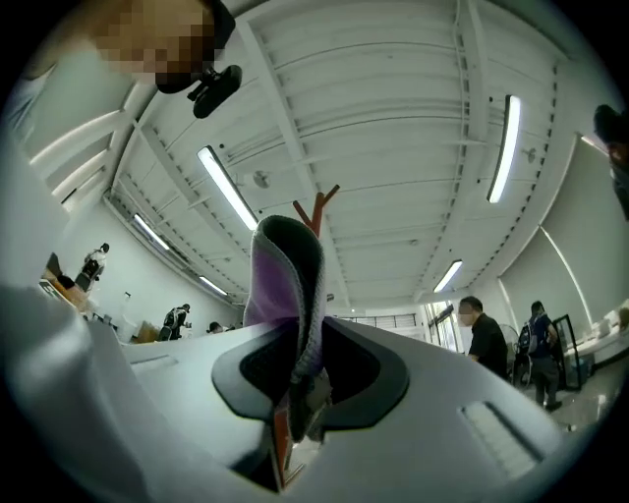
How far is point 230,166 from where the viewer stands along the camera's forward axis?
156.8 centimetres

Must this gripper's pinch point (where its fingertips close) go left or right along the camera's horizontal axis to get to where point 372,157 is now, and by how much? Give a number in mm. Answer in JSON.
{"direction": "right", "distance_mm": 612}

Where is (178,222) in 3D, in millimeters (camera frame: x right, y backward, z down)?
(-2896, -2473, -505)

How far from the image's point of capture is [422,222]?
1.844 m

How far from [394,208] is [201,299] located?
17.811 feet

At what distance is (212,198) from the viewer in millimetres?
1972

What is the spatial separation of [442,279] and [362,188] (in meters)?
2.412

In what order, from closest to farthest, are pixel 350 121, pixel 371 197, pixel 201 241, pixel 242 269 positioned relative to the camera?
pixel 350 121 → pixel 371 197 → pixel 201 241 → pixel 242 269

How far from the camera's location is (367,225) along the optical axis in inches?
79.95

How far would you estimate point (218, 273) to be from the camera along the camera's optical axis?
381.3 centimetres

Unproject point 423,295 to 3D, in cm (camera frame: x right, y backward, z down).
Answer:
(278.7, -322.3, 126.3)

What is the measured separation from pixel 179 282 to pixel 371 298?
5459mm

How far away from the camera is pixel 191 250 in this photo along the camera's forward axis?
123.99 inches

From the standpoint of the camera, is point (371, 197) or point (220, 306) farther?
point (220, 306)

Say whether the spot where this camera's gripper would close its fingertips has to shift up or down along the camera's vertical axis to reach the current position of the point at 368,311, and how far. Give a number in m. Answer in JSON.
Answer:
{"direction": "down", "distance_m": 1.719}

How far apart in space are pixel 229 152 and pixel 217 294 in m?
4.311

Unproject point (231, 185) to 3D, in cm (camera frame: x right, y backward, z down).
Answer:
(-90.7, -142.6, -66.6)

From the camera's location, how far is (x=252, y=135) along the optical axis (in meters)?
1.287

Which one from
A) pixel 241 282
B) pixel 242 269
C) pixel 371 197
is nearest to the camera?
pixel 371 197

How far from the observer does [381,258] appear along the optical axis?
8.330 ft

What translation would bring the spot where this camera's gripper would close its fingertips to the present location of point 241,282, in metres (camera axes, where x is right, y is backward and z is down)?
(-2.180, -3.977, 1.025)

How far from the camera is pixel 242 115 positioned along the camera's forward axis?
1.123 metres

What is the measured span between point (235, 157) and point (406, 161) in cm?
193.0

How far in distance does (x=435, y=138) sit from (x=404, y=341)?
6.300 ft

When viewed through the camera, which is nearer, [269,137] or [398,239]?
[269,137]

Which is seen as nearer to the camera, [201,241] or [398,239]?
[398,239]

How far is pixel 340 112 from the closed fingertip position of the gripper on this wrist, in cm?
161.9
